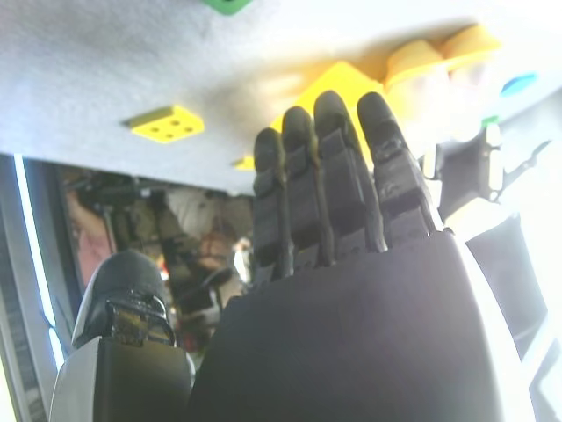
Q: How far off is pixel (109, 89) from whoever took this picture?
A: I'd estimate 16.5 centimetres.
Q: Assess if pixel (205, 100) is at a larger distance from the camera than pixel (212, 57).
A: Yes
Q: Please tell me the depth of pixel (277, 45) as seen from the camera.
A: Looks like 16.3 centimetres.
Q: From where the camera stands, is pixel (278, 56) or pixel (178, 47) closer?
A: That would be pixel (178, 47).
Q: Need depth of pixel (321, 69) from the camera.
A: Estimated at 19.6 centimetres.
